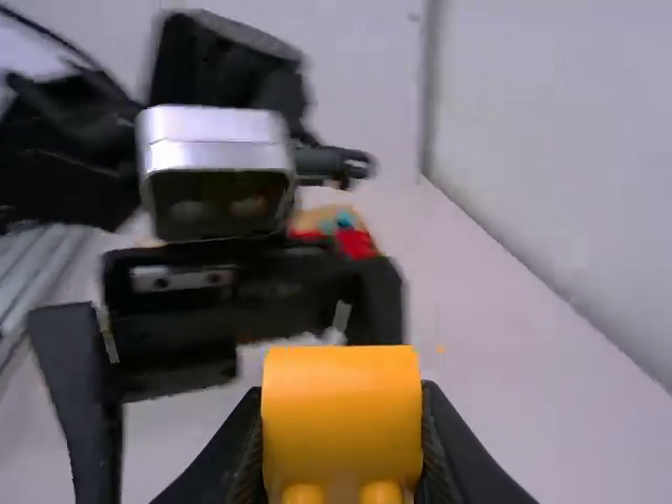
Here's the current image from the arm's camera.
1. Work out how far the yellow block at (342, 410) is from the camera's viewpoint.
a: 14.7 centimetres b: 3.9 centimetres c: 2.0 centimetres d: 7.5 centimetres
d
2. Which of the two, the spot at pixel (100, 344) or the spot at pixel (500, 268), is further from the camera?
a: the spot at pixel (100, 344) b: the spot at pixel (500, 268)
b
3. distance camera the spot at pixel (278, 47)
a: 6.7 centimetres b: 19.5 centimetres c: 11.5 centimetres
b
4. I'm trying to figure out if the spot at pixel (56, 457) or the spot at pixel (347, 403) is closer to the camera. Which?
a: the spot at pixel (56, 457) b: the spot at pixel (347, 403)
b
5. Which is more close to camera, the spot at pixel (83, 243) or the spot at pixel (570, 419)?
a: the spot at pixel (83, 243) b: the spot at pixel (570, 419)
b
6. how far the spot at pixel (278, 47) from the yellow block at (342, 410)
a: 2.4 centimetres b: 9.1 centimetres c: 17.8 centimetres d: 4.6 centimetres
c
